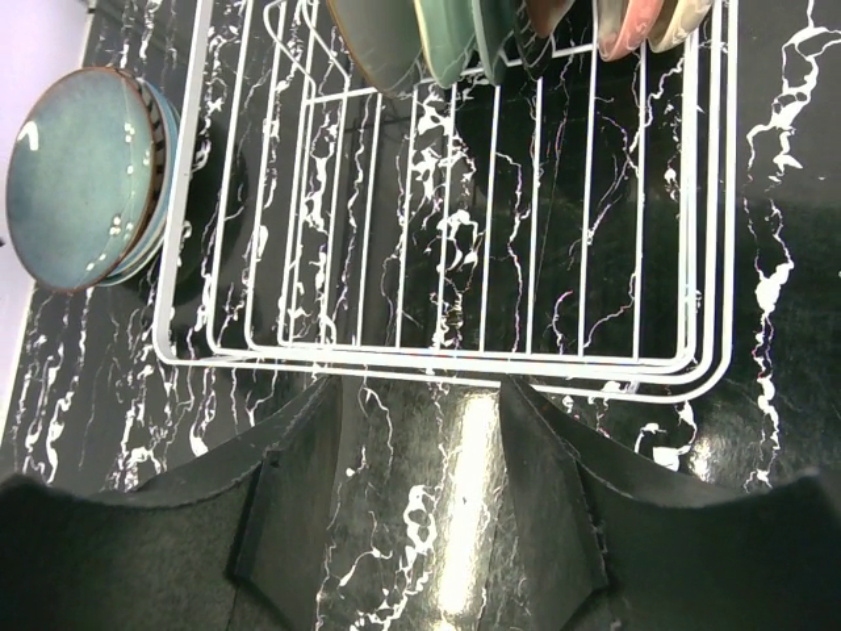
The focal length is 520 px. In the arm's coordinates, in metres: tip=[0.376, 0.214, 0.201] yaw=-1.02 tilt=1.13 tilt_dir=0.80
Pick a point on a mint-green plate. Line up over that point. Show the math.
Mint-green plate: at (442, 51)
Spot straight below the gripper: (564, 406)
Error right in the picture ~ -0.027 m
Error up in the picture ~ 0.177 m
Picture right, in the arm's axes = (cos(yaw), sin(yaw)) = (cos(-1.02), sin(-1.02)) = (0.523, -0.852)
Picture up, in the arm's axes = (-sin(yaw), cos(yaw)) = (0.852, 0.523)
Move = error right * picture right + error up * picture up = -0.027 * (0.523, -0.852) + 0.177 * (0.852, 0.523) = (0.137, 0.116) m
Target = tip + move = (0.376, 0.214) + (0.137, 0.116) = (0.513, 0.330) m
Distance to move = sqrt(0.137**2 + 0.116**2) = 0.180 m
Already lined up (within 0.02 m)? 0.180 >= 0.02, so no
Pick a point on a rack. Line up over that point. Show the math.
Rack: at (436, 334)
Spot straight below the gripper: (564, 406)
Error right in the picture ~ -0.083 m
Error up in the picture ~ 0.051 m
Picture right, in the arm's axes = (cos(yaw), sin(yaw)) = (cos(-1.02), sin(-1.02)) = (0.523, -0.852)
Picture up, in the arm's axes = (-sin(yaw), cos(yaw)) = (0.852, 0.523)
Move = error right * picture right + error up * picture up = -0.083 * (0.523, -0.852) + 0.051 * (0.852, 0.523) = (0.000, 0.097) m
Target = tip + move = (0.376, 0.214) + (0.000, 0.097) = (0.376, 0.311) m
Distance to move = sqrt(0.000**2 + 0.097**2) = 0.097 m
Already lined up (within 0.02 m)? 0.097 >= 0.02, so no
